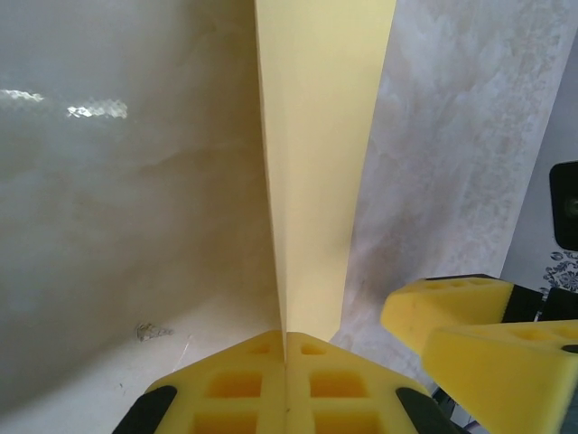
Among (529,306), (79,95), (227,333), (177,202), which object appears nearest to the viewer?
(79,95)

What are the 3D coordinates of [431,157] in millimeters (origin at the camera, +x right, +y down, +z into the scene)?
(83, -35, 199)

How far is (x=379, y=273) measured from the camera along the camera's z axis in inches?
7.58

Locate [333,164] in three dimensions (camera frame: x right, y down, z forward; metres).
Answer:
(0.019, -0.021, 0.135)

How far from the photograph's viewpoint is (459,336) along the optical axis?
0.10m

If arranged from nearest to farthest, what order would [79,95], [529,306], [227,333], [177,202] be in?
[79,95], [177,202], [227,333], [529,306]

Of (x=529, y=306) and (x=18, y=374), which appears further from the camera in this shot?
(x=529, y=306)

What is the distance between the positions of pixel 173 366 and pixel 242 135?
71 mm

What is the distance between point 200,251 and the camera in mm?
101

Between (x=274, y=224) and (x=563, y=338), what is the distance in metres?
0.09

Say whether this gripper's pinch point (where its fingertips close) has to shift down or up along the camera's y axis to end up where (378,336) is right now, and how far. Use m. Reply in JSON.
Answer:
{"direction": "down", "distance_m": 0.037}

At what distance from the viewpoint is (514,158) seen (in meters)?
0.34

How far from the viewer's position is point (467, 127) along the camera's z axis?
227 millimetres

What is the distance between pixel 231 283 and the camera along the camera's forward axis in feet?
0.37

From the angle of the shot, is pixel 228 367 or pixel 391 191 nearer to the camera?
pixel 228 367

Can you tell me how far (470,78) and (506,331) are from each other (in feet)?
0.54

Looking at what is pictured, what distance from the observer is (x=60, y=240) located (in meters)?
0.07

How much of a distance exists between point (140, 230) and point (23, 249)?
2.4 cm

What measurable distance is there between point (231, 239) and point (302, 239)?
0.03 metres

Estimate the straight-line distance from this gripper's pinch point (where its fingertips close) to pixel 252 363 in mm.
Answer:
23

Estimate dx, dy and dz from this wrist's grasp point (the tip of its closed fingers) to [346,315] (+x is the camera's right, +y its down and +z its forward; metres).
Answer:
(0.031, 0.013, 0.085)

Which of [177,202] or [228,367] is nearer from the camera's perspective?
[228,367]

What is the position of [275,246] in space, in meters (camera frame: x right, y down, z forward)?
(-0.003, 0.009, 0.124)

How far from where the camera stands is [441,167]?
0.702 ft

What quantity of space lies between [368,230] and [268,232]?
0.07 meters

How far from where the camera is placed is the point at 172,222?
0.301 feet

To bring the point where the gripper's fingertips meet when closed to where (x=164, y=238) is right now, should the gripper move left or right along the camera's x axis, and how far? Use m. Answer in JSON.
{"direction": "left", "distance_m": 0.031}
